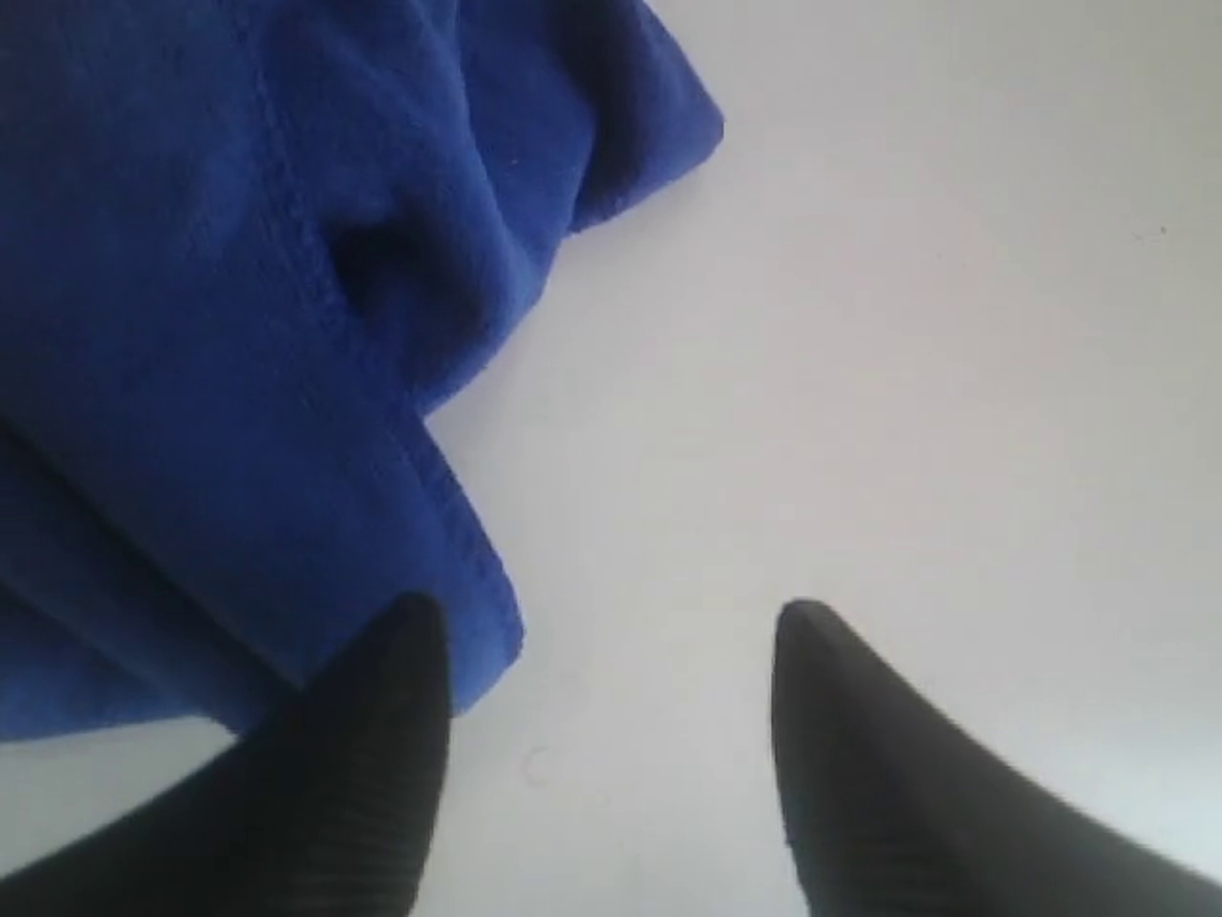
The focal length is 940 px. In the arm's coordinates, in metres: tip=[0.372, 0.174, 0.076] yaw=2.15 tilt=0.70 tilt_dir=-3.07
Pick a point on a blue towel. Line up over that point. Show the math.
Blue towel: at (287, 214)
Going straight down, the gripper lands at: (457, 661)
Offset right in the picture ≈ -0.043 m
Offset up in the picture ≈ 0.059 m
Picture right, in the arm's axes = (cos(yaw), sin(yaw)) = (cos(2.15), sin(2.15)) = (-0.547, 0.837)
Picture up, in the arm's axes = (-sin(yaw), cos(yaw)) = (-0.837, -0.547)
Move = offset right × picture right + offset up × picture up = -0.043 × (-0.547, 0.837) + 0.059 × (-0.837, -0.547) = (-0.026, -0.068) m
Target = tip + move = (0.372, 0.174) + (-0.026, -0.068) = (0.346, 0.106) m
Length of the move = √((-0.026)² + (-0.068)²) = 0.073 m
Lined up before the move (within 0.02 m)? 0.073 ≥ 0.02, so no
